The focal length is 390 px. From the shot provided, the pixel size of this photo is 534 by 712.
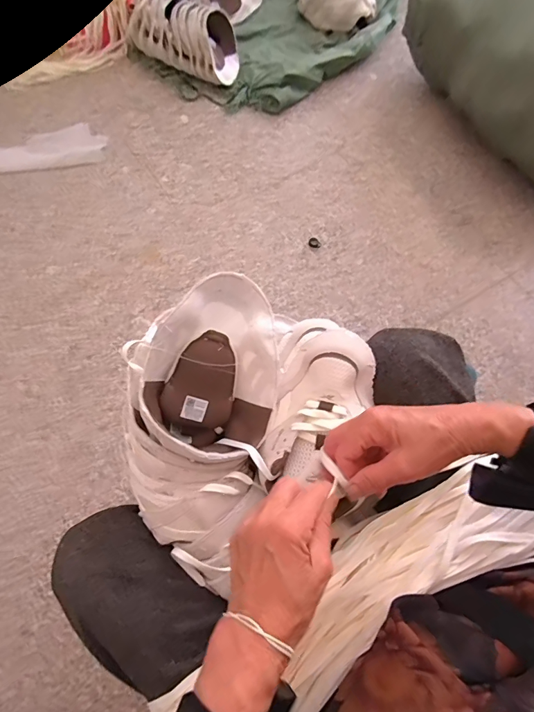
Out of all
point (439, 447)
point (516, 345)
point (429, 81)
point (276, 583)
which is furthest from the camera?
point (429, 81)

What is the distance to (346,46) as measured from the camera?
4.224 feet

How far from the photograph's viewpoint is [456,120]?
3.924 feet

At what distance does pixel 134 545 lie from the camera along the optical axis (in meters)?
0.400

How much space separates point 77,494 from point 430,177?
1202mm

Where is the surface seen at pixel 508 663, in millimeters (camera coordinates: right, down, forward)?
(162, 206, 244)

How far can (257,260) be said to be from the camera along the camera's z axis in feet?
3.443

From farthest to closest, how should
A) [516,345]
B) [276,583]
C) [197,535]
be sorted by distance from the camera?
[516,345] → [197,535] → [276,583]

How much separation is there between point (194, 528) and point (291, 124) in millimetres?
1224

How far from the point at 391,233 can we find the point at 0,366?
102.1 cm

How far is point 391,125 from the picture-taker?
123.4 cm

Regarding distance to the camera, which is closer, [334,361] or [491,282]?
[334,361]

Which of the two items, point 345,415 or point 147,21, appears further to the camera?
point 147,21

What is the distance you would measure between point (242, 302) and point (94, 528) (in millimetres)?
289

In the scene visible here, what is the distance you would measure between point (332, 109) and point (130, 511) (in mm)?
1296

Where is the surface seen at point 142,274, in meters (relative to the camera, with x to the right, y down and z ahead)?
(-0.321, -0.205, 1.043)

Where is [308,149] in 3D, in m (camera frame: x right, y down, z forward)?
(0.124, -0.598, 1.215)

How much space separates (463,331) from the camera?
3.045 feet

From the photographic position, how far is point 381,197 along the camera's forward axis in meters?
1.115

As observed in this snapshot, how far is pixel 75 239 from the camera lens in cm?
110.8

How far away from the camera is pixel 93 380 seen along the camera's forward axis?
0.925 m

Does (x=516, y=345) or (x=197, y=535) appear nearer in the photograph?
(x=197, y=535)

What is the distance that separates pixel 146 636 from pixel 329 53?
1.543m
